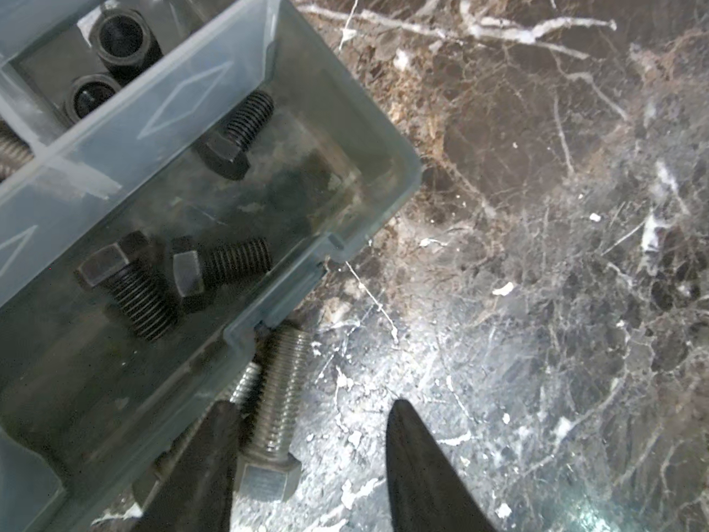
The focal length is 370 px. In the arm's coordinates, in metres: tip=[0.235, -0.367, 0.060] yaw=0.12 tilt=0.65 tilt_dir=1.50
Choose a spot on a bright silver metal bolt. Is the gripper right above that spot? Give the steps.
Bright silver metal bolt: pixel (273, 419)
Spot straight below the gripper: (293, 383)
Gap right in the picture ~ -0.007 m
Gap up in the picture ~ -0.010 m
Picture right, in the arm's axes = (cos(yaw), sin(yaw)) = (cos(0.12), sin(0.12)) = (0.993, 0.120)
Picture up, in the arm's axes = (-sin(yaw), cos(yaw)) = (-0.120, 0.993)
Move = gap right * picture right + gap up * picture up = -0.007 * (0.993, 0.120) + (-0.010) * (-0.120, 0.993) = (-0.006, -0.011) m
Goal = tip + move = (0.235, -0.367) + (-0.006, -0.011) = (0.229, -0.378) m
Distance to move = sqrt((-0.006)**2 + (-0.011)**2) = 0.013 m
Lined up (within 0.02 m)? 0.013 < 0.02, so yes
